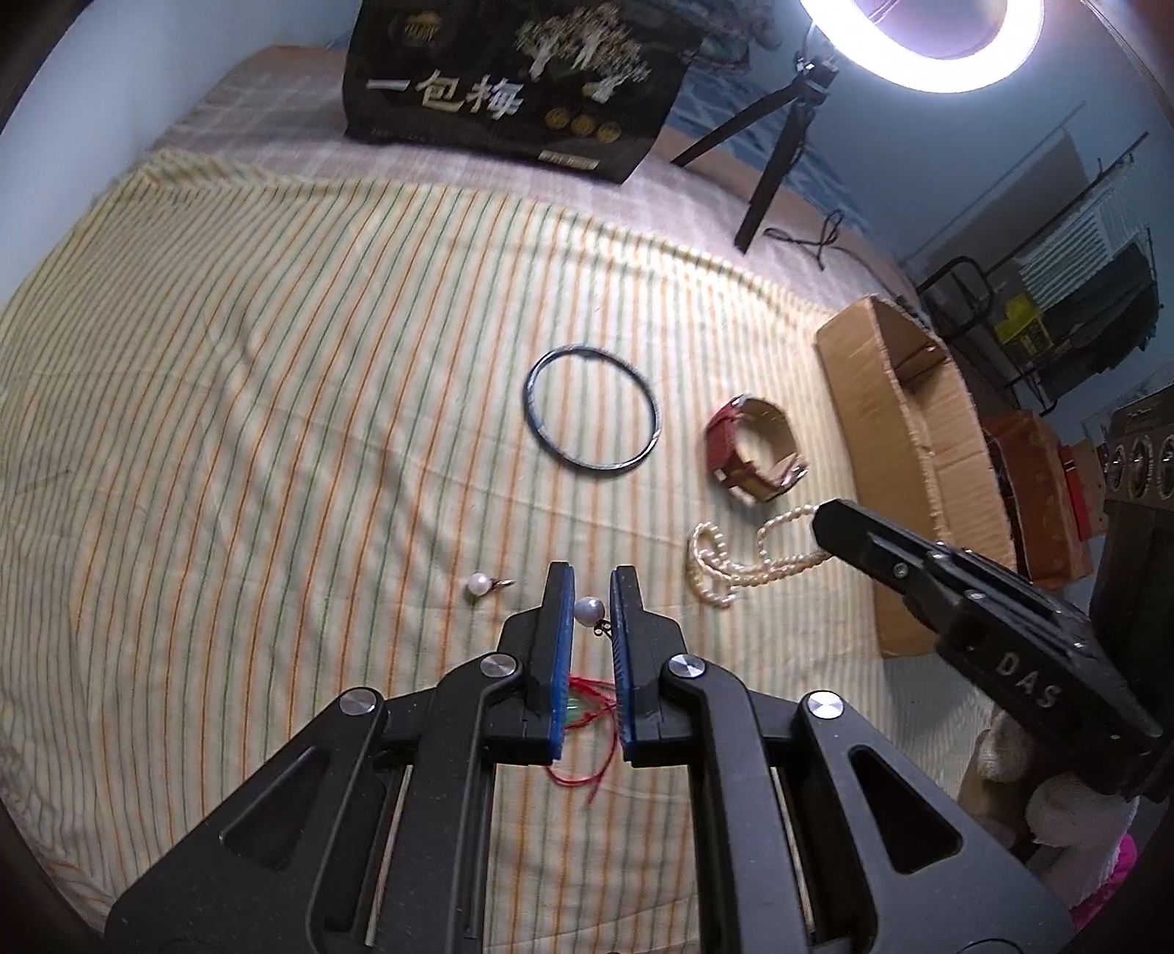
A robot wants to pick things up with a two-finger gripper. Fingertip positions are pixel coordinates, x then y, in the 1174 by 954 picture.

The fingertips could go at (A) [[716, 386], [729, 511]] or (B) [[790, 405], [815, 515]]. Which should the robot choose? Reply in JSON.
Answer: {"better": "A", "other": "misses"}

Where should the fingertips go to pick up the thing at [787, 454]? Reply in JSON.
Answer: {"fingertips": [[732, 393], [760, 517]]}

